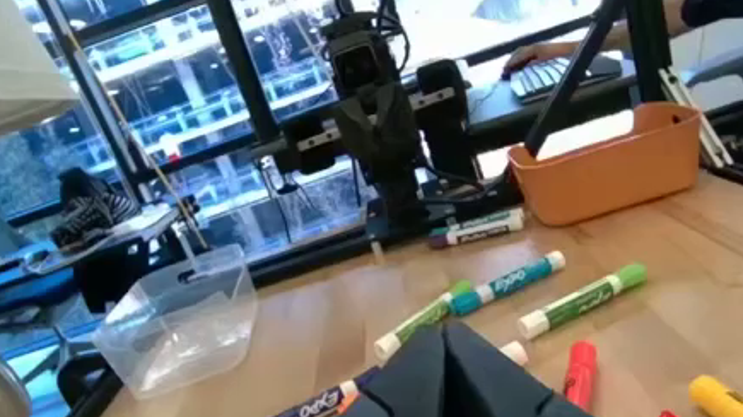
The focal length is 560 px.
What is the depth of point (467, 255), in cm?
64.3
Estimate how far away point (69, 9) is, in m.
3.03
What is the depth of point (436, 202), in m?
0.78
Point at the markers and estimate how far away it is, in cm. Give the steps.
Location: (576, 299)
Opposite edges: (520, 331), (646, 268)
Apparent span = sqrt((646 - 520)^2 + (331 - 268)^2) = 141 px
Physical span ≈ 12.0 cm
Depth = focal length * physical span / apparent span = 560 * 12.0 / 141 = 47.7 cm
